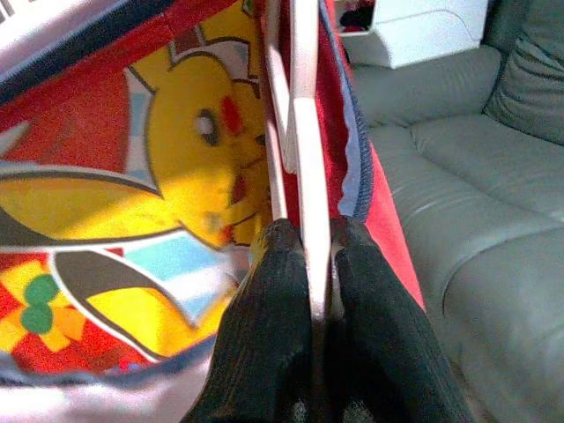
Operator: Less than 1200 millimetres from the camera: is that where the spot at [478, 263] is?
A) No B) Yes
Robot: B) Yes
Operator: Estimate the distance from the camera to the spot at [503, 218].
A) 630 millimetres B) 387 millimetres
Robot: A) 630 millimetres
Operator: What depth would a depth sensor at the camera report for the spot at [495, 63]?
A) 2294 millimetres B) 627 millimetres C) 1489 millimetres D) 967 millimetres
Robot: D) 967 millimetres
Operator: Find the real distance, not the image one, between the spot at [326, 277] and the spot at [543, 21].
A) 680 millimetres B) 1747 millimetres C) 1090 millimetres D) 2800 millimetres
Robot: C) 1090 millimetres
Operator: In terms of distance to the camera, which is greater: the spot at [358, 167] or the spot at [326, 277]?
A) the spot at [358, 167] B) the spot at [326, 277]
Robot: A) the spot at [358, 167]
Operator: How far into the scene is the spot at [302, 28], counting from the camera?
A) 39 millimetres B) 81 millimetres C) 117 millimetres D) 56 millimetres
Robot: B) 81 millimetres
